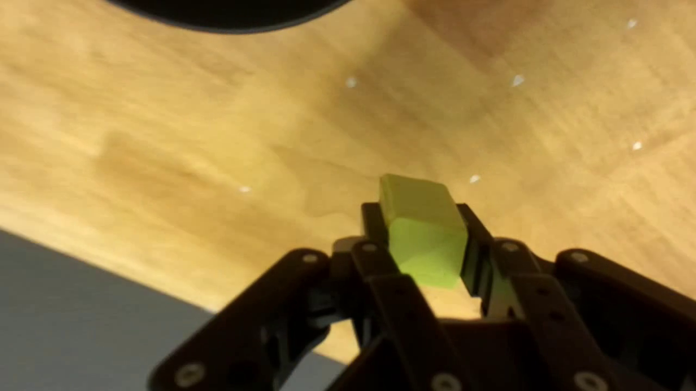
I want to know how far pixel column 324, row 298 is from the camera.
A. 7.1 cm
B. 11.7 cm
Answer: B
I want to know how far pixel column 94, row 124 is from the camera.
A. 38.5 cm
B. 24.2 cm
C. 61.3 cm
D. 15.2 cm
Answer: B
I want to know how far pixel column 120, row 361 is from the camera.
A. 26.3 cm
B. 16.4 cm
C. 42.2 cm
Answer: C
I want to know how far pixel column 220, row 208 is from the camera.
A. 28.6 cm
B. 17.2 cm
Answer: A
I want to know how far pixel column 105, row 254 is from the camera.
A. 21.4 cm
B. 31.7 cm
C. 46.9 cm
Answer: B
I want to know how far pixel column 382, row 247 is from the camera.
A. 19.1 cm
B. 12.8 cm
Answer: B
